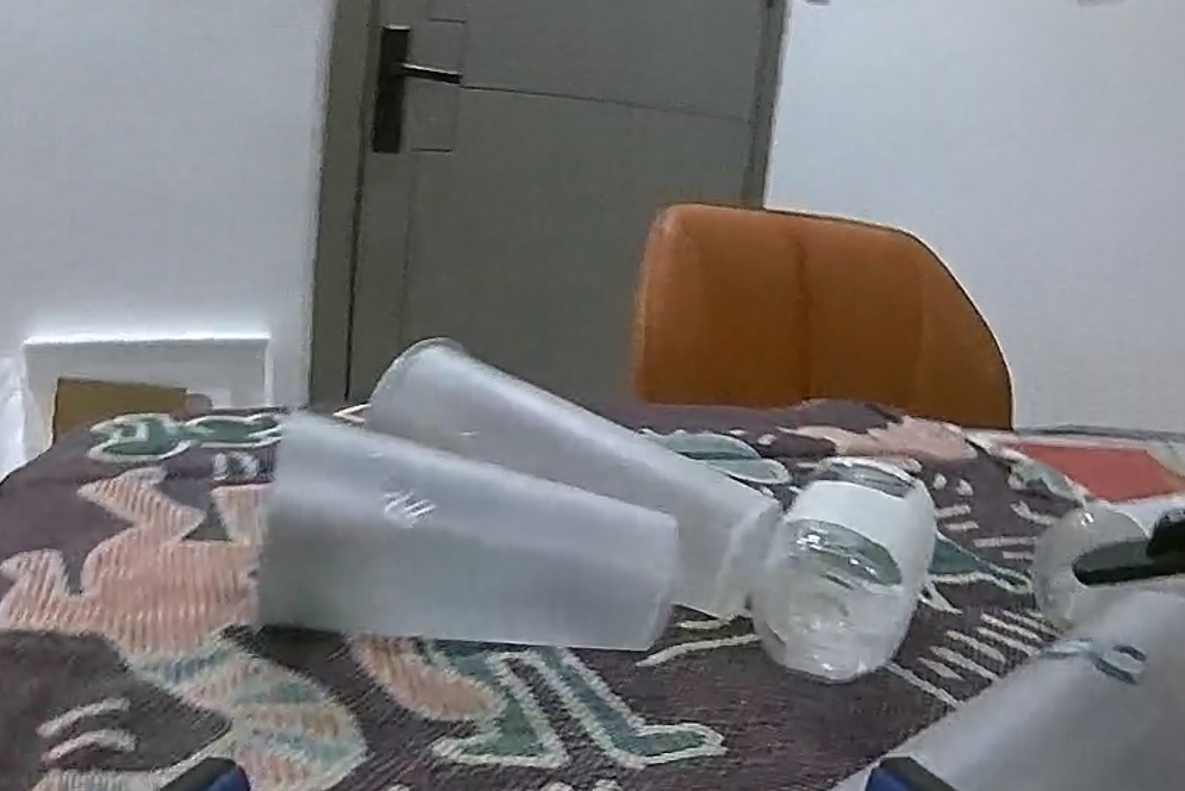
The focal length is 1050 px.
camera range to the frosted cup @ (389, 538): 34.7 centimeters
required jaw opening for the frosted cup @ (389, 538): 6.4 centimeters
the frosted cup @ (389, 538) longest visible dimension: 14.4 centimeters
